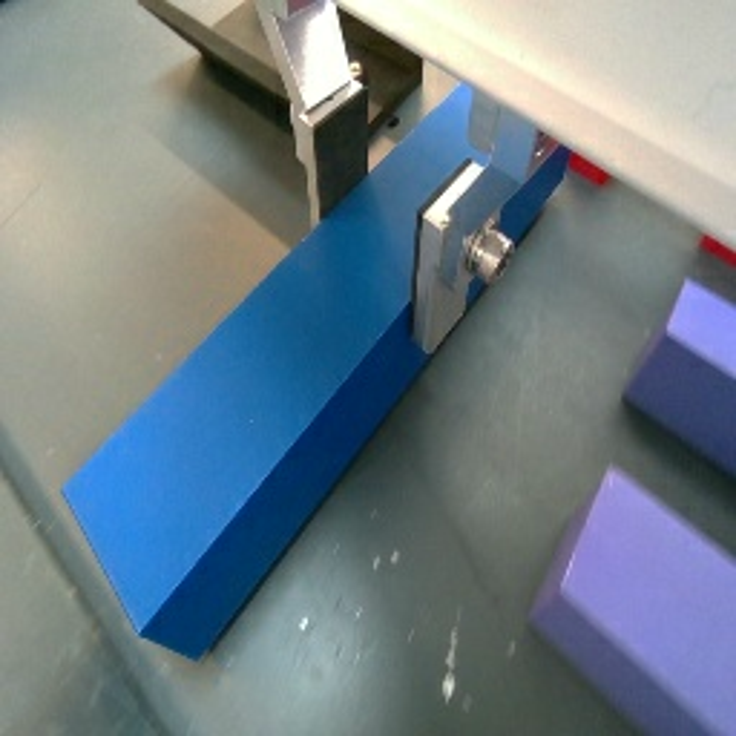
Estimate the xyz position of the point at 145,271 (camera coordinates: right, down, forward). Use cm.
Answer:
(-9.3, -3.1, 19.3)

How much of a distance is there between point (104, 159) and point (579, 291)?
0.230m

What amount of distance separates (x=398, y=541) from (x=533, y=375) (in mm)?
69

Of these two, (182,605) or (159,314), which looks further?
(159,314)

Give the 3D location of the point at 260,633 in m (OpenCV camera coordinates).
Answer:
(-0.029, 0.059, 0.132)

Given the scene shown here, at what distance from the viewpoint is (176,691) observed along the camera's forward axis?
0.415ft

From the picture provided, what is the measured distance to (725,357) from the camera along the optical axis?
0.131m

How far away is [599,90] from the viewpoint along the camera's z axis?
0.055 meters

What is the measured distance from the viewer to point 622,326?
17.3cm

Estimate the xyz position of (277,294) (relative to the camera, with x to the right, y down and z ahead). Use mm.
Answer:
(-24, -16, 129)

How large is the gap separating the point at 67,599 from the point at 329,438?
0.083m

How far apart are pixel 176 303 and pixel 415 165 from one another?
105 millimetres

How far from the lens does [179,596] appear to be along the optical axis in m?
0.099

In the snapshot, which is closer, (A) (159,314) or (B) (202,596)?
(B) (202,596)

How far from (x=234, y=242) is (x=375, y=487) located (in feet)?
0.346

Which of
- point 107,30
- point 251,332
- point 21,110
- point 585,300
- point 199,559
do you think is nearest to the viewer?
point 199,559

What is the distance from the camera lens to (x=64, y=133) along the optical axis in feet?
0.776

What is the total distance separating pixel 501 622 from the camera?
13.1 cm

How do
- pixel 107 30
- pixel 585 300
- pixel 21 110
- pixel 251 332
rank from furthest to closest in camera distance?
pixel 107 30 > pixel 21 110 > pixel 585 300 > pixel 251 332

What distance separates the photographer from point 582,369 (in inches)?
6.52

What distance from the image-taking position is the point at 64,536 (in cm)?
14.6

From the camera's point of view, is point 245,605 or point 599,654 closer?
point 599,654

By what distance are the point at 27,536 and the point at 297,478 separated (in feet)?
0.286
